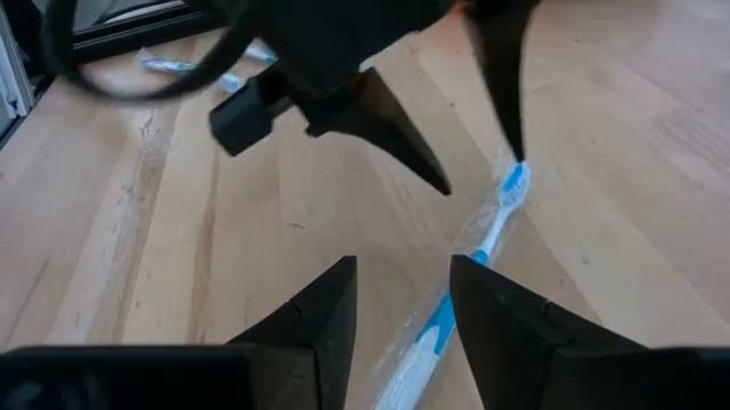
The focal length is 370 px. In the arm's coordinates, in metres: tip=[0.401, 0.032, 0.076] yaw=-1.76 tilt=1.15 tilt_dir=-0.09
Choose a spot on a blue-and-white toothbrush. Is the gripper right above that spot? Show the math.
Blue-and-white toothbrush: at (406, 385)
Spot straight below the gripper: (424, 362)
Gap right in the image: about -0.009 m
Gap up in the image: about -0.009 m
Image right, in the arm's axes = (cos(yaw), sin(yaw)) = (cos(-1.76), sin(-1.76)) = (-0.188, -0.982)
Image up, in the arm's axes = (-sin(yaw), cos(yaw)) = (0.982, -0.188)
Move = gap right * image right + gap up * image up = -0.009 * (-0.188, -0.982) + (-0.009) * (0.982, -0.188) = (-0.007, 0.011) m
Target = tip + move = (0.401, 0.032) + (-0.007, 0.011) = (0.394, 0.043) m
Length of the move = sqrt((-0.007)^2 + 0.011^2) = 0.013 m
Lined up (within 0.02 m)? 0.013 < 0.02, so yes
